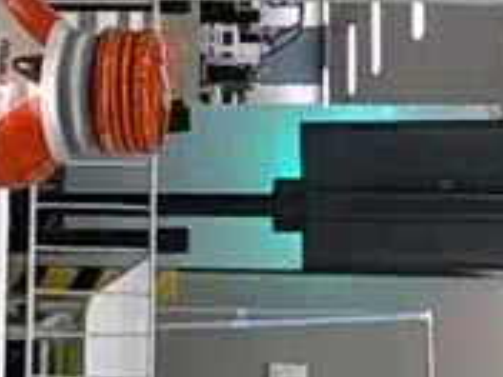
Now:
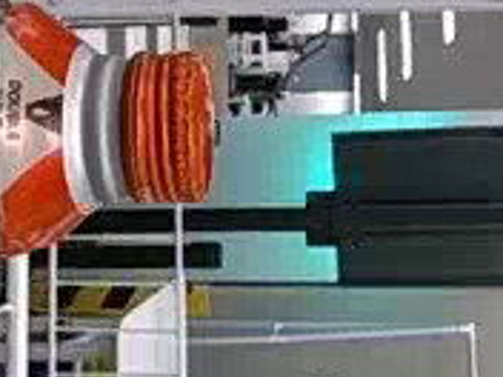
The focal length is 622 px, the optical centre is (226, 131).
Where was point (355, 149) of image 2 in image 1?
[322, 139]
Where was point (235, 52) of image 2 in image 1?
[206, 42]
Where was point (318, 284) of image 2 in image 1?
[283, 271]
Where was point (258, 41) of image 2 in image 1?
[230, 32]
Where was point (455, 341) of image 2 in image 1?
[414, 327]
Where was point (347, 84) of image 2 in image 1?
[316, 77]
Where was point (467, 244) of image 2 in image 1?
[426, 232]
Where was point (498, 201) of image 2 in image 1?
[457, 191]
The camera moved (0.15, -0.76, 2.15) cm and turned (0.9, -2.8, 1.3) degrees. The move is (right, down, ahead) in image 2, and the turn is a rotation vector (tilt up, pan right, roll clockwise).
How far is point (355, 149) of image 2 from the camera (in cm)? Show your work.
Match in image 1: (322, 139)
Lens distortion: small
Without the rotation = (322, 139) rotated by (-0.9, 2.8, -1.3) degrees = (354, 146)
Parallax in y = 146 - 149 = -3 px, too small to triangulate
Depth by eye ≈ 132.0 cm
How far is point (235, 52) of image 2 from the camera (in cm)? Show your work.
Match in image 1: (206, 42)
Lens distortion: small
Without the rotation = (206, 42) rotated by (-0.9, 2.8, -1.3) degrees = (235, 52)
Parallax in x = 235 - 235 = 0 px, too small to triangulate
Depth by eye ≈ 762.8 cm
